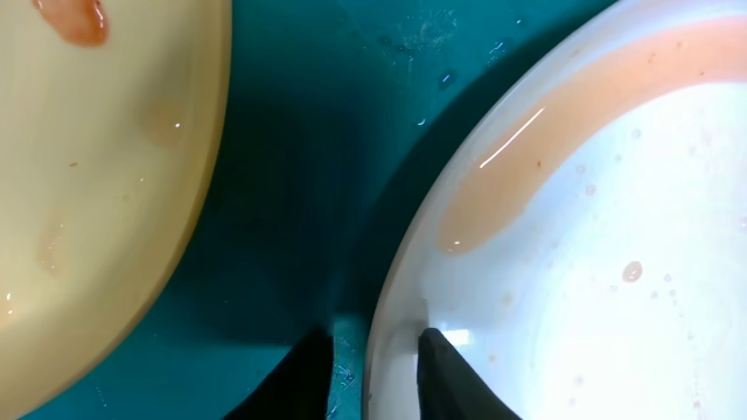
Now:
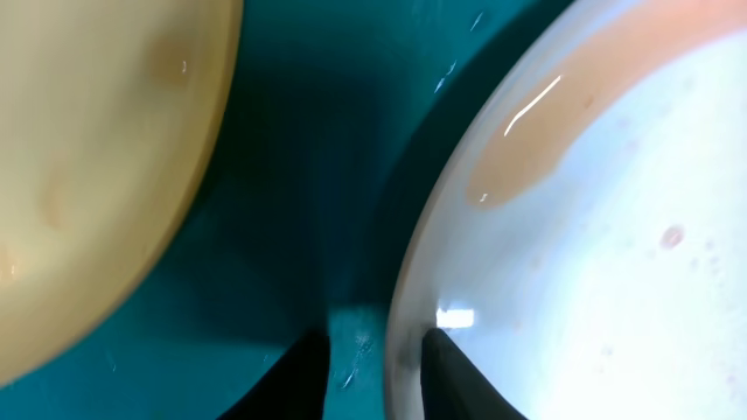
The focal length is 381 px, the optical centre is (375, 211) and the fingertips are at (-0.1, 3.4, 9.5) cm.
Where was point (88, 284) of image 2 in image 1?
[83, 324]
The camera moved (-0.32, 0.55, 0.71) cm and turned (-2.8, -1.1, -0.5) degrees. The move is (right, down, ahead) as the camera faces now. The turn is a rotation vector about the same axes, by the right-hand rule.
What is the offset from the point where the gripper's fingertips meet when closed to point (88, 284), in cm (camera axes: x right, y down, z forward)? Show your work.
Same point in image 1: (83, 324)
Lens distortion: small, but the point shifts too little to triangulate reliably
Depth by eye ≈ 8.3 cm
Right of the camera ≈ -6.4 cm
Down from the camera ≈ 1.6 cm
From the fingertips = (right, down, depth) − fingertips = (-6.4, 1.6, 8.3) − (-0.1, 3.4, 9.5) = (-6.3, -1.8, -1.2) cm
Between the fingers? no
